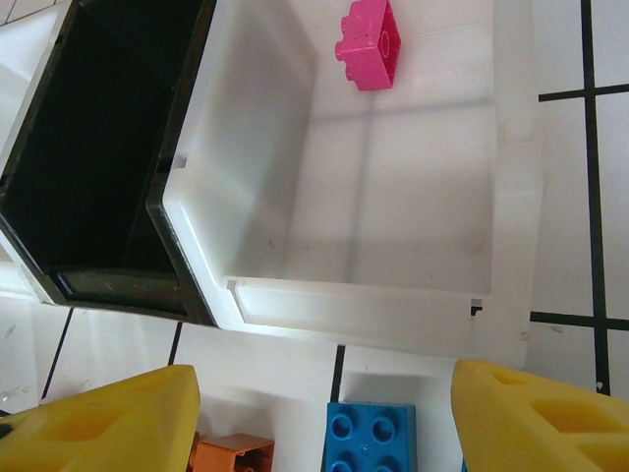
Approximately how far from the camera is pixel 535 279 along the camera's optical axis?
0.155 metres

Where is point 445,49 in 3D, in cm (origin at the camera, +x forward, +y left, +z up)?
(20.2, -6.9, 10.0)

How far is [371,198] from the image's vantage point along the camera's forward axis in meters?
0.194

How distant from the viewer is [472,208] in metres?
0.171

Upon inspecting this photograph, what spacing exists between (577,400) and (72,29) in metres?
0.284

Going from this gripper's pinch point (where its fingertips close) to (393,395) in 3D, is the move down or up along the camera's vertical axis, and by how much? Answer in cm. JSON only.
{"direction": "down", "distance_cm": 3.1}

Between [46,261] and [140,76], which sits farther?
[140,76]

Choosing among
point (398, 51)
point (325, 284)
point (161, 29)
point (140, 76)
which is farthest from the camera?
point (140, 76)

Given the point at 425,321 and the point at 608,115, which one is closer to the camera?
the point at 425,321

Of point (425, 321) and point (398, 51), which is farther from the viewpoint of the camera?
point (398, 51)

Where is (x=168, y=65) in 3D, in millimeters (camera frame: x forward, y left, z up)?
(260, 98, 118)

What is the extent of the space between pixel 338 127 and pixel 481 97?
7.3 cm

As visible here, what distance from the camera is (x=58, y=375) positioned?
25.1cm

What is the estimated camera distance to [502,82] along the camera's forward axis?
4.09 inches

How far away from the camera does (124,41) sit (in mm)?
244

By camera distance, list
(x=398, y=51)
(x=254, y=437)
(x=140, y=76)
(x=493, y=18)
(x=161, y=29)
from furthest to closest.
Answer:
1. (x=140, y=76)
2. (x=161, y=29)
3. (x=398, y=51)
4. (x=254, y=437)
5. (x=493, y=18)

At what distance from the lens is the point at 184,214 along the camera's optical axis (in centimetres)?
14.1

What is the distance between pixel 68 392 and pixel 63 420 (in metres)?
0.217

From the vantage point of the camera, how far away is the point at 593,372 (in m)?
0.138

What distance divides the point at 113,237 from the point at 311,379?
15.7cm

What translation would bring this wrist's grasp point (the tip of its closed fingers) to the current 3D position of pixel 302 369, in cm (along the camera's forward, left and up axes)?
(9.1, 0.8, -2.7)

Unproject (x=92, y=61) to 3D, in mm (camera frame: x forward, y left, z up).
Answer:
(231, 133, 107)

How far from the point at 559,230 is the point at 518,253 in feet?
0.234

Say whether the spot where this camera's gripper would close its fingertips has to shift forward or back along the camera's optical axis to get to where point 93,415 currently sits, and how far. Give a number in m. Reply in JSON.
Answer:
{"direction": "back", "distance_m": 0.022}

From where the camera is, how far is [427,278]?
170 millimetres

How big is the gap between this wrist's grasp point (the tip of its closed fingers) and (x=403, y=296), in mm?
49

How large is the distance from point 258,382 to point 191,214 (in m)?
0.095
